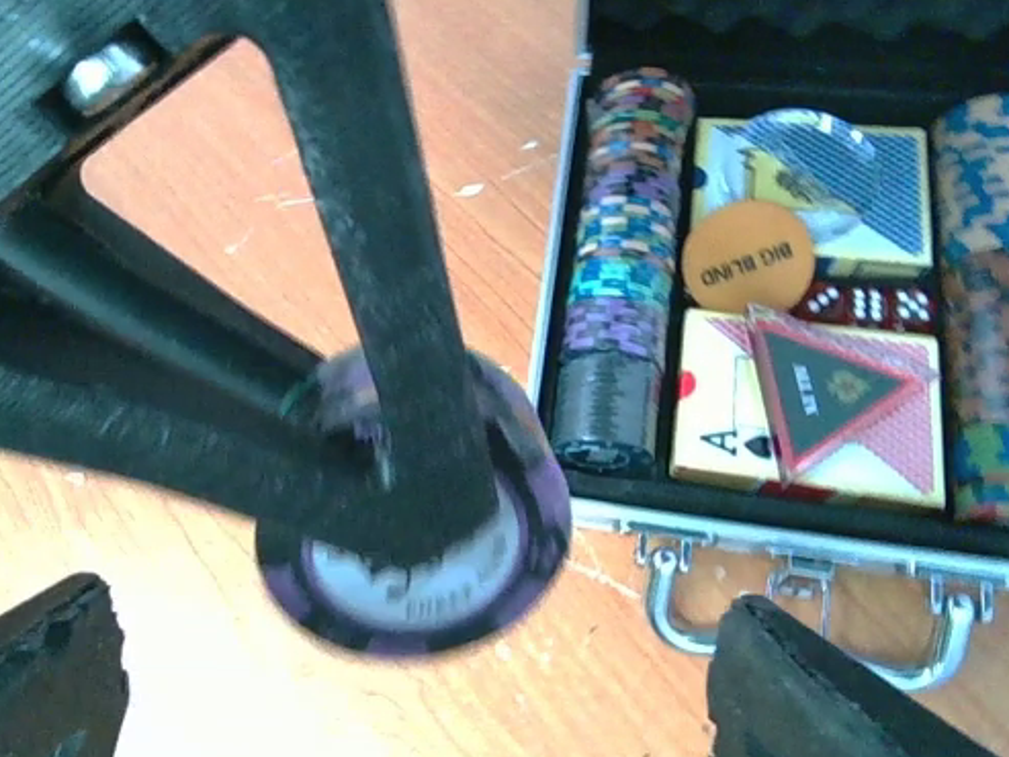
Can you tell whether the orange disc is broader than 7.7 cm? Answer yes or no.

No

Kindly provide the distance between the silver case @ (782, 535) and the dark triangular token @ (834, 397).

5.5 cm

Which sits closer to the camera, the silver case or the orange disc, in this frame?

The silver case

